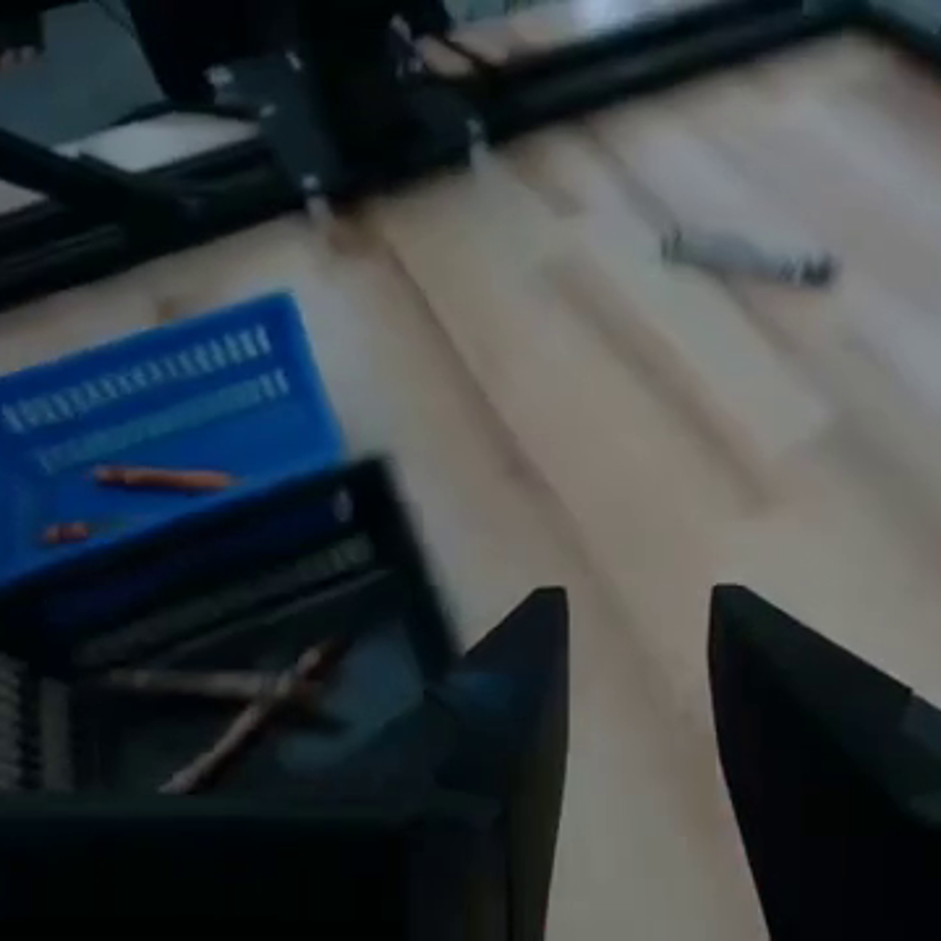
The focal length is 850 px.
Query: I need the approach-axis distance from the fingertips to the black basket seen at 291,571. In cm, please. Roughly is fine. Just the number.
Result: 20
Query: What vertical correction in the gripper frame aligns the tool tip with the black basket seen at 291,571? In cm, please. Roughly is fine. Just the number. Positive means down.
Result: 10
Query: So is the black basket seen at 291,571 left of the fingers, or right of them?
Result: left
